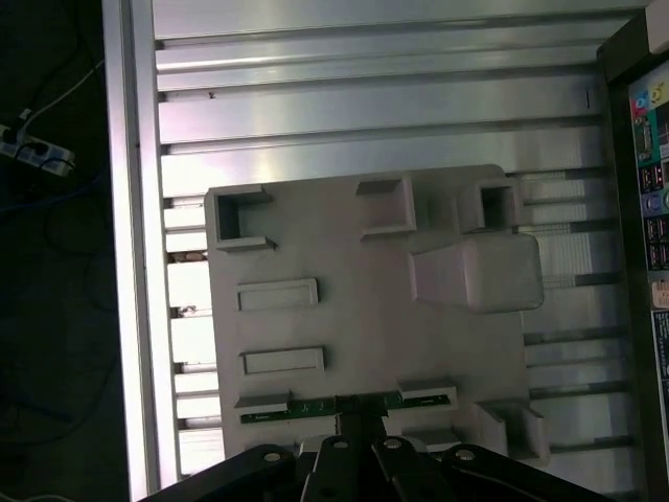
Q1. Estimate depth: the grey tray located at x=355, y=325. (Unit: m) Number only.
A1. 0.292

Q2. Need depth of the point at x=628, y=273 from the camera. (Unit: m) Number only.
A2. 0.285

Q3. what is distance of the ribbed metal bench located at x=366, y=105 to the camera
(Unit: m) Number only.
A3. 0.306

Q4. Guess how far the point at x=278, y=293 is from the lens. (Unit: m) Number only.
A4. 0.283

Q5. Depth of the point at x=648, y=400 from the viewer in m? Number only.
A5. 0.283

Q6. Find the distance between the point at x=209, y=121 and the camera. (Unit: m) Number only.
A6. 0.305

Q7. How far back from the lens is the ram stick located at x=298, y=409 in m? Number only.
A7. 0.278

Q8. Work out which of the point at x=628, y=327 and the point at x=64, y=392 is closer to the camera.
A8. point at x=628, y=327

